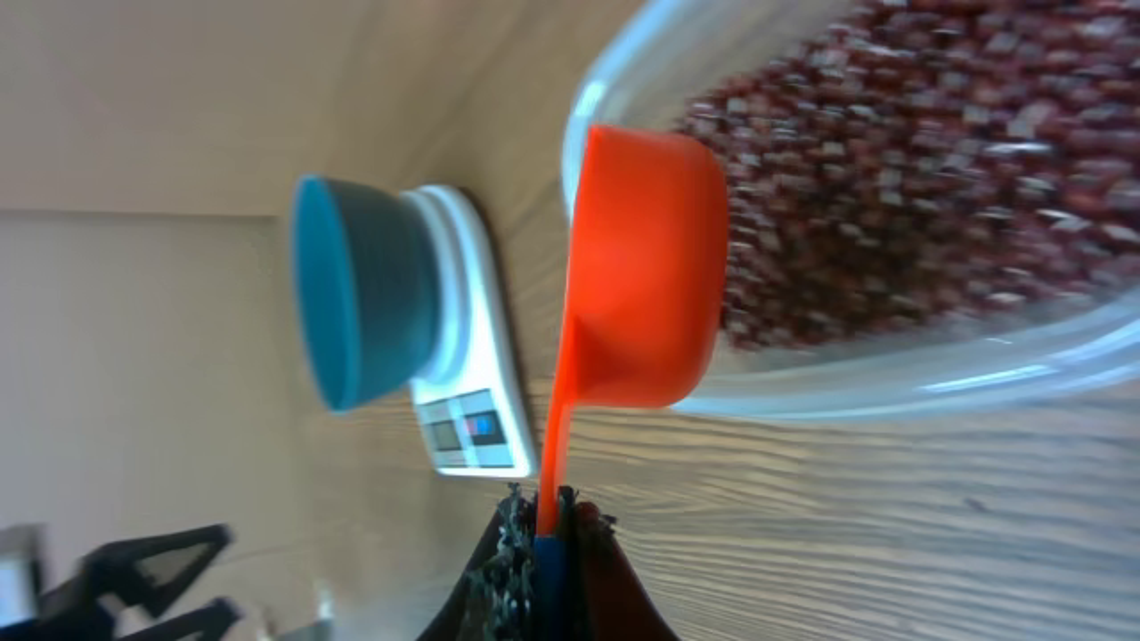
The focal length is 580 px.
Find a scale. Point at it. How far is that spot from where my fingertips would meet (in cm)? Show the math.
Where the fingertips would meet: pixel (564, 529), depth ≈ 9.5 cm
Scale: pixel (465, 383), depth ≈ 41.1 cm
Ahead = object depth - fingertip depth = 41.1 - 9.5 = 31.6 cm
Right of the fingertips ≈ -7.0 cm
Down from the fingertips ≈ 1.2 cm
Distance = √(ahead² + right² + down²) = √(31.6² + (-7.0)² + 1.2²) = 32.4 cm
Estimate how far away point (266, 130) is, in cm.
75.1
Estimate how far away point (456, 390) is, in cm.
42.5
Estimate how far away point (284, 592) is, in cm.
106.6
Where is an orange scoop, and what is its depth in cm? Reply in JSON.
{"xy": [651, 210], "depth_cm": 10.8}
